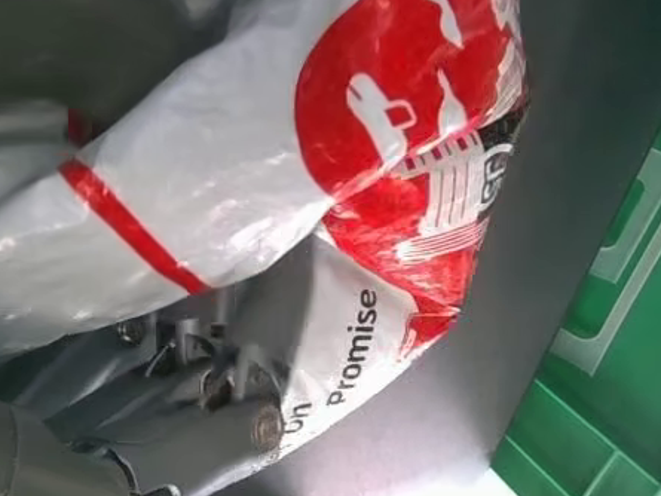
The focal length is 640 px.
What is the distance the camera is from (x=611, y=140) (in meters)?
0.400

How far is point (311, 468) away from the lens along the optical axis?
0.371 meters

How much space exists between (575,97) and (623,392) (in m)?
0.223

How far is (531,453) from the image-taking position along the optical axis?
1.731 feet

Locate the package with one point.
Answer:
(260, 184)

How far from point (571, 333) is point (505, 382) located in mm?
60

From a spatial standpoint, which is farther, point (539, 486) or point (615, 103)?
point (539, 486)

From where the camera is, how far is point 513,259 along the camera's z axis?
1.317 ft

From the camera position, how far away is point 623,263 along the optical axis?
461 millimetres

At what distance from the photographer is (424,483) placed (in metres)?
0.491

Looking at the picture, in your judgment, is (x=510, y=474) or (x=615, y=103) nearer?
(x=615, y=103)

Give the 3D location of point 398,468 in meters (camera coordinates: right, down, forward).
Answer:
(0.046, 0.153, 0.447)

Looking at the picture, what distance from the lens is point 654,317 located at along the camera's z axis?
1.465ft

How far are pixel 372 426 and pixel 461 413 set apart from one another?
0.331 ft

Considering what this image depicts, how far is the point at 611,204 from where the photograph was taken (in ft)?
1.455

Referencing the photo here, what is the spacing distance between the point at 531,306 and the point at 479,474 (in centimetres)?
18.6

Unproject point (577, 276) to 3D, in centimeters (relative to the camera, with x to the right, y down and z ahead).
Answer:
(16.6, 2.1, 47.3)
